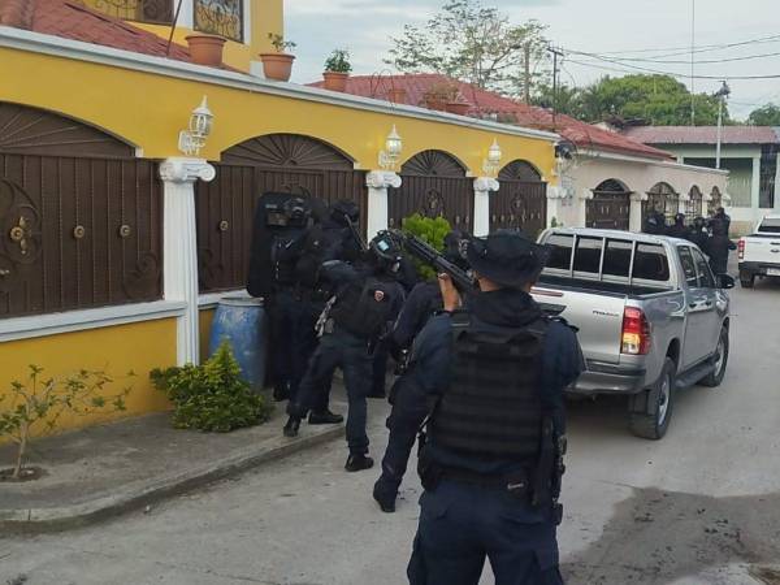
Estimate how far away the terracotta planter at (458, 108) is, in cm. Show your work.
Edge pixels: (446, 105), (469, 110)
Physical span ≈ 35.3 cm
Span in pixels = √((469 − 446)² + (110 − 105)²) = 24 px
Focal length ≈ 940 px
Distance from the camera = focal length × physical span ÷ span in pixels = 940 × 35.3 ÷ 24 = 1382.6 cm
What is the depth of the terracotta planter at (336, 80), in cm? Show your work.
Edge pixels: (323, 76), (349, 76)
Physical span ≈ 31.7 cm
Span in pixels = 349 − 323 = 26 px
Distance from the camera = focal length × physical span ÷ span in pixels = 940 × 31.7 ÷ 26 = 1146.1 cm
